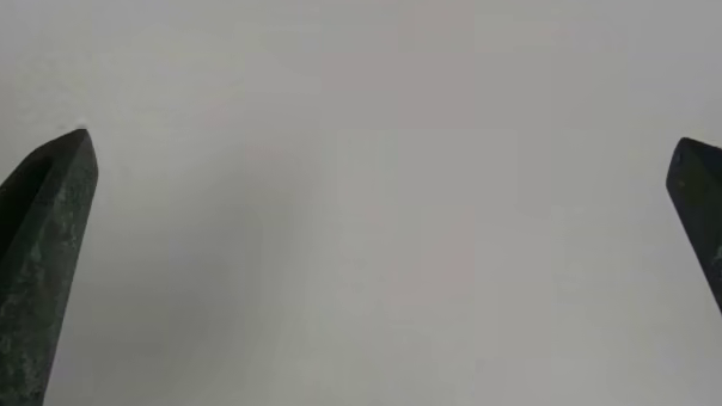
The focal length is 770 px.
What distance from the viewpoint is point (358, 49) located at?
0.959 ft

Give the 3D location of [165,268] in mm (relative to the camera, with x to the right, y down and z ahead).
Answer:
(-67, 22, 262)

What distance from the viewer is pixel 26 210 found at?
9.8cm

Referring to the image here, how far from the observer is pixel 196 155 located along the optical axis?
27.5cm

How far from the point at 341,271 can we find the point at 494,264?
0.175 feet

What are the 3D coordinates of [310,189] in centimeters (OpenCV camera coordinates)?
(-1.9, -0.5, 27.5)

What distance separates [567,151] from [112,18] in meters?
0.18

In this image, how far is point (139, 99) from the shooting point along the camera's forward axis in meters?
0.28

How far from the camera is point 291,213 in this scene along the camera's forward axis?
271 millimetres

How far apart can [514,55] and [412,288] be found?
0.10 m

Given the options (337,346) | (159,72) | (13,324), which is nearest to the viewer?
(13,324)

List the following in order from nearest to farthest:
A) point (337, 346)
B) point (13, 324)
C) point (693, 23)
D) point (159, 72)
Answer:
1. point (13, 324)
2. point (337, 346)
3. point (159, 72)
4. point (693, 23)

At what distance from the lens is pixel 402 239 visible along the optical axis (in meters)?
0.27

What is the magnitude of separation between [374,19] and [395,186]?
0.07 m

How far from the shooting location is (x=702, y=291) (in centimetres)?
27.5

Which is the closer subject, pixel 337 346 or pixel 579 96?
pixel 337 346

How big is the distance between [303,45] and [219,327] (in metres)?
0.11

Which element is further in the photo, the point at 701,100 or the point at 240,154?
the point at 701,100

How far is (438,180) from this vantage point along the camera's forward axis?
279 mm

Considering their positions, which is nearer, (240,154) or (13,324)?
(13,324)

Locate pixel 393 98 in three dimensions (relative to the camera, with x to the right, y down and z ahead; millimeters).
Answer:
(12, -39, 288)

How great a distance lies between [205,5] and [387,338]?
0.14m

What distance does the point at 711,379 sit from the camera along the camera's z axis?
10.49 inches
